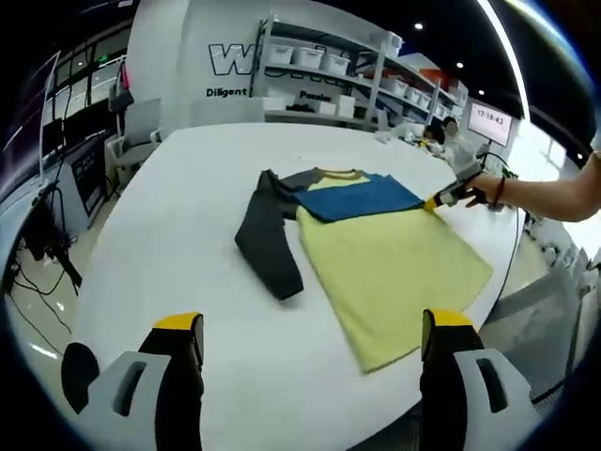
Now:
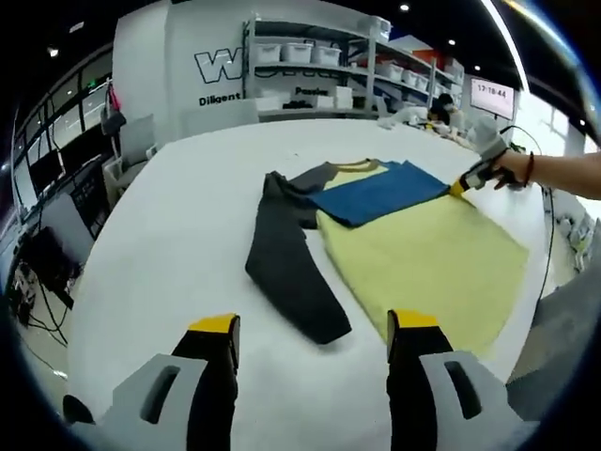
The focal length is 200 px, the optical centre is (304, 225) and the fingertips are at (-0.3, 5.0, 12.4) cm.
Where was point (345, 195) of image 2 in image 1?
[325, 197]
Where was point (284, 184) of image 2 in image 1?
[275, 181]
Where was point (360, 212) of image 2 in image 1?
[334, 212]
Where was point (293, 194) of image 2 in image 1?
[281, 190]
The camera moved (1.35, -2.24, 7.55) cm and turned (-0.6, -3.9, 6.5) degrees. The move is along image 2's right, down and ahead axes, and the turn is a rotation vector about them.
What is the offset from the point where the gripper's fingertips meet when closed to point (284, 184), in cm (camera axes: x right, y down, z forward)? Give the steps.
In image 1: (275, 181)
Lens distortion: small
Without the rotation = (275, 181) rotated by (0.6, 3.9, -6.5) degrees = (284, 182)
Shift in y = 182 - 184 = -2 px, too small to triangulate
Estimated depth ≈ 31.1 cm
Right of the camera ≈ -3.3 cm
Down from the camera ≈ -6.4 cm
From the fingertips = (right, down, depth) - fingertips = (-3.3, -6.4, 31.1) - (-0.3, 5.0, 12.4) = (-3.0, -11.4, 18.7) cm
Between the fingers? no
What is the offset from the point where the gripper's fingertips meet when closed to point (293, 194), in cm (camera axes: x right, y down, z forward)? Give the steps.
In image 1: (281, 190)
Lens distortion: small
Without the rotation = (281, 190) rotated by (0.6, 3.9, -6.5) degrees = (291, 190)
Shift in y = 190 - 194 = -4 px, too small to triangulate
Estimated depth ≈ 30.2 cm
Right of the camera = (x - centre x) × depth / focal length = (293 - 304) × 30.2 / 200 = -1.7 cm
Down from the camera = (y - centre y) × depth / focal length = (194 - 225) × 30.2 / 200 = -4.7 cm
From the fingertips = (right, down, depth) - fingertips = (-1.7, -4.7, 30.2) - (-0.3, 5.0, 12.4) = (-1.4, -9.7, 17.8) cm
Between the fingers? no
